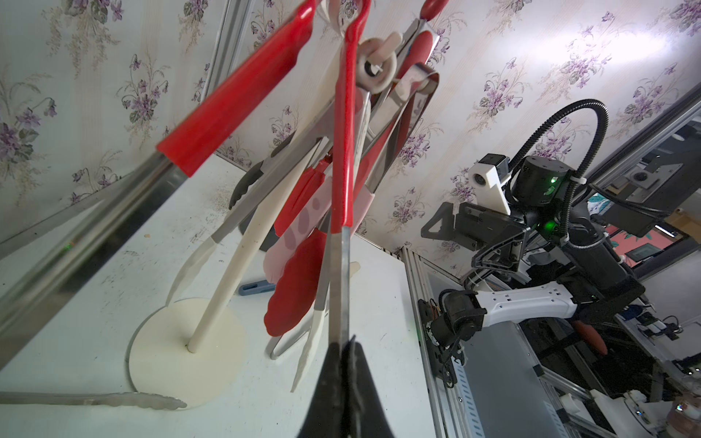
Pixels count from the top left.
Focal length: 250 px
foreground pick, pixel (540, 229) vs pixel (517, 377)	pixel (540, 229)
farther object (pixel (578, 392) | pixel (279, 403))	pixel (578, 392)
pixel (394, 383) compared to pixel (546, 402), nearer	pixel (394, 383)
pixel (349, 154) depth from viewpoint	0.099 metres
